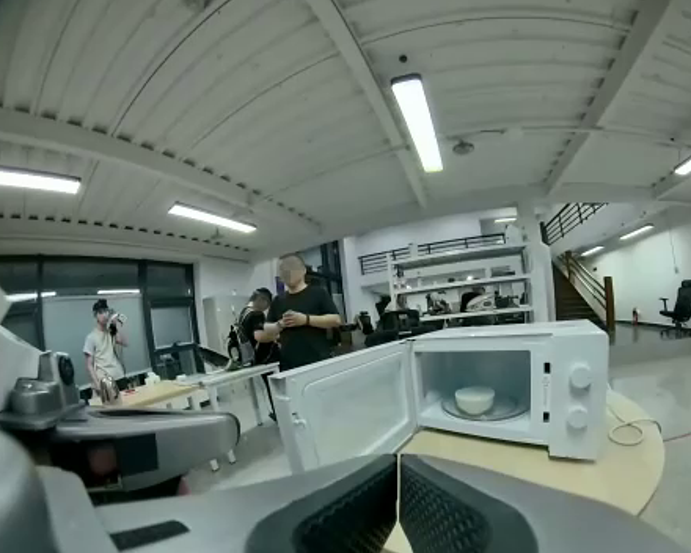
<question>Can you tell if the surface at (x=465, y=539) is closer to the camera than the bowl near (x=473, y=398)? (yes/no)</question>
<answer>Yes</answer>
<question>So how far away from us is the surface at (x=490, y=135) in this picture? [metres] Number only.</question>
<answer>1.967</answer>
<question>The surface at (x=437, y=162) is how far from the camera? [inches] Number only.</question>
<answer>88.9</answer>
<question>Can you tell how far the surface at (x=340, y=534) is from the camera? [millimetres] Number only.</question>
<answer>50</answer>
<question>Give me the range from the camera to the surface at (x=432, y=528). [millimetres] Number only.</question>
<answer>52</answer>
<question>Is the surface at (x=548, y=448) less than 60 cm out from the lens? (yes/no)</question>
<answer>Yes</answer>
